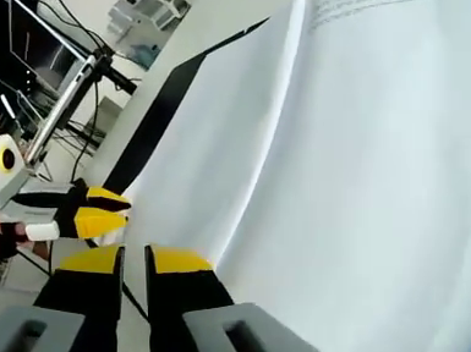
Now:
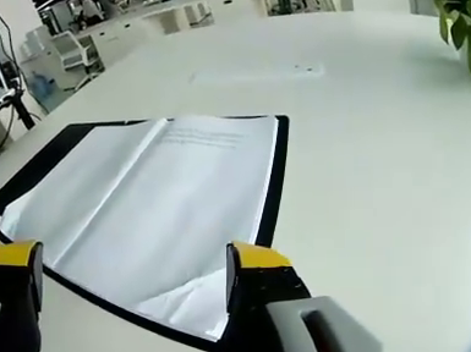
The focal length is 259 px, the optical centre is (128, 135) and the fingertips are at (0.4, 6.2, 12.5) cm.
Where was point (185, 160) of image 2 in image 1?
[376, 32]
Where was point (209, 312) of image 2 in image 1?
out of view
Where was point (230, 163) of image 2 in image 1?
[448, 12]
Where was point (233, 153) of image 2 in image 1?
out of view
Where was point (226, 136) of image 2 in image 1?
out of view
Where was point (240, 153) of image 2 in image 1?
out of view
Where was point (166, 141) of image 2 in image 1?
[328, 19]
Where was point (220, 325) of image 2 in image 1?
out of view
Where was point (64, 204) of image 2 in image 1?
[196, 172]
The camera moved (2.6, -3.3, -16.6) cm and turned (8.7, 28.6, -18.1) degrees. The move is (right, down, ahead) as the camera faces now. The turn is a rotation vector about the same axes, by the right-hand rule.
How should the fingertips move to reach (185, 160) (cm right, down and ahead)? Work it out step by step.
In image 1: (376, 32)
Lens distortion: too large to triangulate
Depth ≈ 32.4 cm
Right of the camera ≈ 7.2 cm
Down from the camera ≈ 3.3 cm
Offset = (right, down, depth) - fingertips = (7.2, 3.3, 32.4) - (0.4, 6.2, 12.5) = (6.8, -2.9, 19.9) cm
Between the fingers? no
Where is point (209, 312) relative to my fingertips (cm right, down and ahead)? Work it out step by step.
In image 1: out of view, so can't triangulate
Depth ≈ 15.4 cm
Right of the camera ≈ 6.1 cm
Down from the camera ≈ 13.3 cm
Offset = (right, down, depth) - fingertips = (6.1, 13.3, 15.4) - (0.4, 6.2, 12.5) = (5.7, 7.1, 2.9) cm
Between the fingers? no
